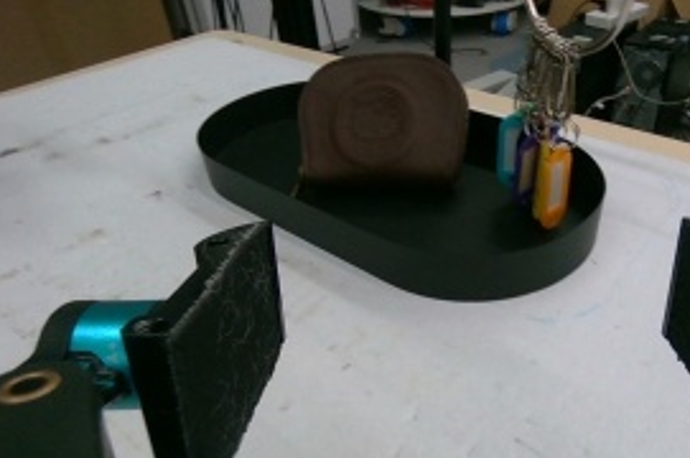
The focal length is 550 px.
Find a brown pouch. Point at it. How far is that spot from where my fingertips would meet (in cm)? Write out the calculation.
Where the fingertips would meet: pixel (473, 326), depth ≈ 11.2 cm
Brown pouch: pixel (383, 100), depth ≈ 34.8 cm
Forward = object depth - fingertip depth = 34.8 - 11.2 = 23.6 cm
Right of the fingertips ≈ -3.8 cm
Down from the fingertips ≈ -12.5 cm
Total distance = √(forward² + right² + down²) = √(23.6² + (-3.8)² + (-12.5)²) = 27.0 cm
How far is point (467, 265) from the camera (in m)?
0.268
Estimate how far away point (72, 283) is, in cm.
30.8
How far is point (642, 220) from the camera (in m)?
0.336
